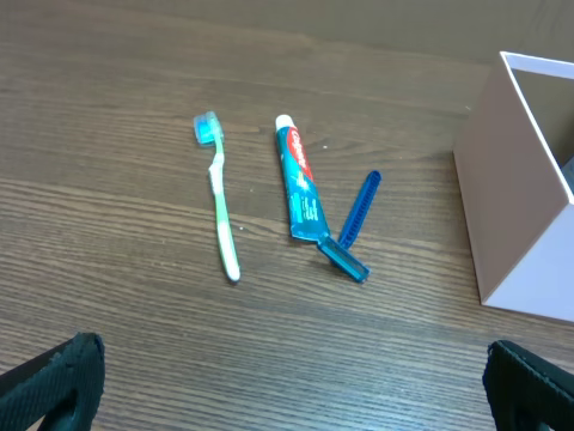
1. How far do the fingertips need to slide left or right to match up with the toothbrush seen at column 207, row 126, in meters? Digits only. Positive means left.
0.086
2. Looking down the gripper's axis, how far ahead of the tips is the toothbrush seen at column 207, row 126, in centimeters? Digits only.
29.8
